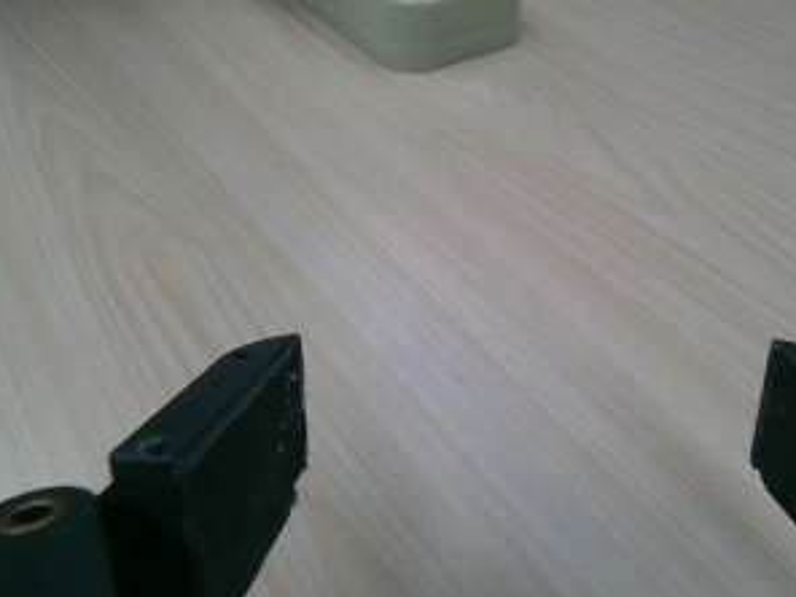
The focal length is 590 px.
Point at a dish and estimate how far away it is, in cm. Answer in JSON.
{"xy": [423, 30], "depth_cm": 26.7}
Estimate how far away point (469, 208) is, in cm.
21.7
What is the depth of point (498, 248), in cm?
20.4
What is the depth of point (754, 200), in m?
0.233
